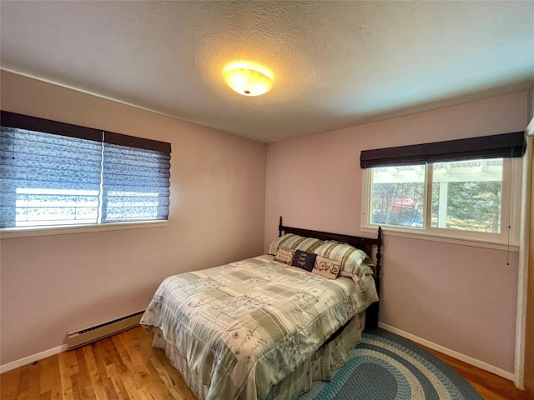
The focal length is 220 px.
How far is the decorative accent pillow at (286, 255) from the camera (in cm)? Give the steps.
Edge pixels: (275, 253), (293, 258)
Actual size ≈ 24.0 cm
Size in the image = √((293 − 275)² + (258 − 253)²) = 19 px
Depth = focal length × actual size ÷ size in the image = 220 × 24.0 ÷ 19 = 277.9 cm
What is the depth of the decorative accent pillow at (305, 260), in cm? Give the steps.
Edge pixels: (292, 257), (314, 263)
Actual size ≈ 28.2 cm
Size in the image = √((314 − 292)² + (263 − 257)²) = 23 px
Depth = focal length × actual size ÷ size in the image = 220 × 28.2 ÷ 23 = 269.7 cm
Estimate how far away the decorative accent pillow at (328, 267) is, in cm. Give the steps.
Edge pixels: (314, 264), (339, 271)
Actual size ≈ 29.4 cm
Size in the image = √((339 − 314)² + (271 − 264)²) = 26 px
Depth = focal length × actual size ÷ size in the image = 220 × 29.4 ÷ 26 = 248.8 cm
